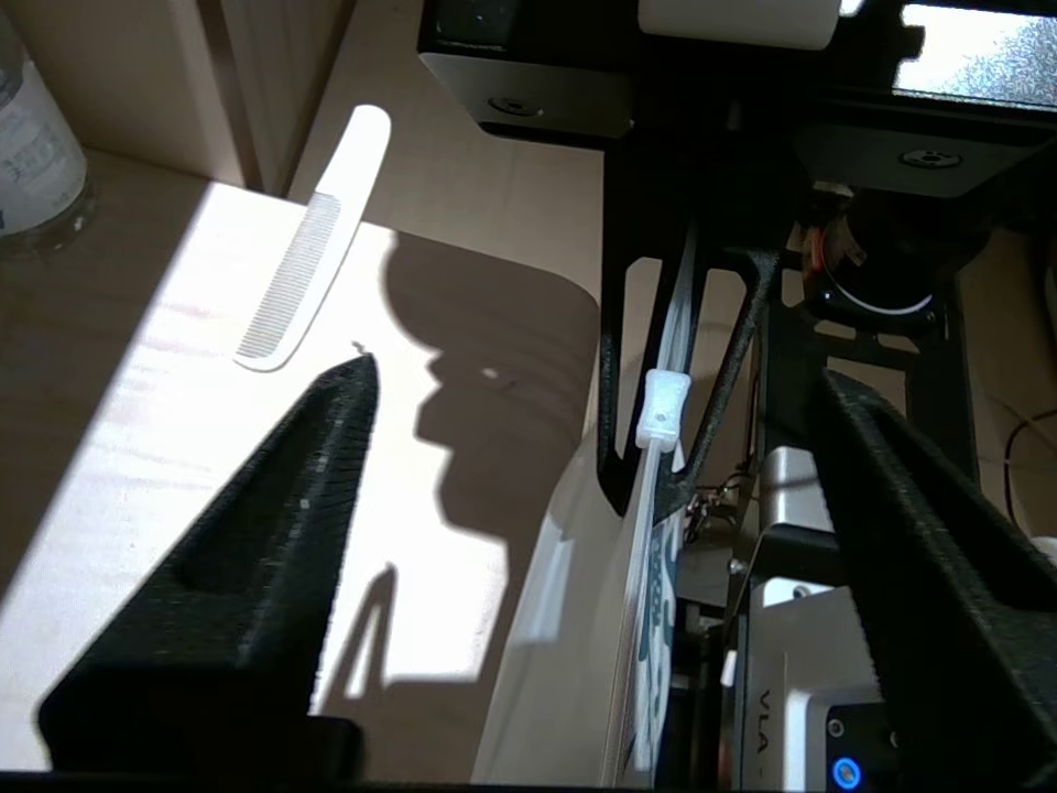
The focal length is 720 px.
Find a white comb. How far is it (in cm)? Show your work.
Location: (309, 249)
Opposite edges: (296, 230), (347, 255)
Size in pixels = √((347 - 296)² + (255 - 230)²) = 57 px
Real size ≈ 2.8 cm
Depth = focal length × real size / size in pixels = 720 × 2.8 / 57 = 35.4 cm
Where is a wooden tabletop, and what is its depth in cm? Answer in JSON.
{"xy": [106, 463], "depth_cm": 29.3}
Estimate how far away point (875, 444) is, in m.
0.098
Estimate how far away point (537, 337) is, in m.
0.355
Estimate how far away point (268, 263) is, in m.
0.342
